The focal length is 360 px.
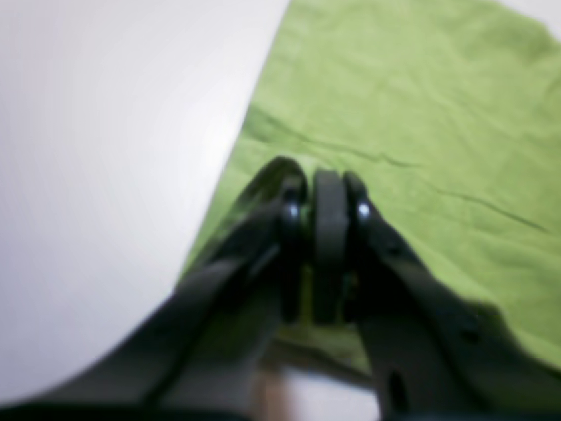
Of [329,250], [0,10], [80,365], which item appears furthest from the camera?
[0,10]

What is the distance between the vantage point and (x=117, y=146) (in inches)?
7.95

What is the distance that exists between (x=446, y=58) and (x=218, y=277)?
25.6 centimetres

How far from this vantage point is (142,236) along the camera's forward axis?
18.7cm

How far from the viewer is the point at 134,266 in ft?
0.595

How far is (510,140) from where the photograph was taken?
0.778 feet

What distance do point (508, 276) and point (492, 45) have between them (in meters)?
0.180

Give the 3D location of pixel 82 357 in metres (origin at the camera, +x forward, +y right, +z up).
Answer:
(0.166, -0.086, -0.065)

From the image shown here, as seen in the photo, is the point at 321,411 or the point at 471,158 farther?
the point at 471,158

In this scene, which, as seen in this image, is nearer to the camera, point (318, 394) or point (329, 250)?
point (329, 250)

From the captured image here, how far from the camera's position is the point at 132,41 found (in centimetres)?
22.6

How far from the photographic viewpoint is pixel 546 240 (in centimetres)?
21.5

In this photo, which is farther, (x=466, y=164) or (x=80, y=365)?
(x=466, y=164)

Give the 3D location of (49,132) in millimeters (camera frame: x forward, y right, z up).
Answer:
(200, -119, 40)

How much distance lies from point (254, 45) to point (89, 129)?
11.0 centimetres

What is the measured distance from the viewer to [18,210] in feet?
0.606

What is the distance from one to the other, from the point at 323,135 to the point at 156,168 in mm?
97

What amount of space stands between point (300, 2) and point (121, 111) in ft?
0.471

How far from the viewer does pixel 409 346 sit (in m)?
0.069

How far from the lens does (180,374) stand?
0.181 feet

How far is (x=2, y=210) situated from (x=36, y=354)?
0.229 ft

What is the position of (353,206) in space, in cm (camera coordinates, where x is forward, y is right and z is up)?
(10.1, 2.1, 0.1)

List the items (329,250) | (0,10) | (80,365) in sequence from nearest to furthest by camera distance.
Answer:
(329,250), (80,365), (0,10)
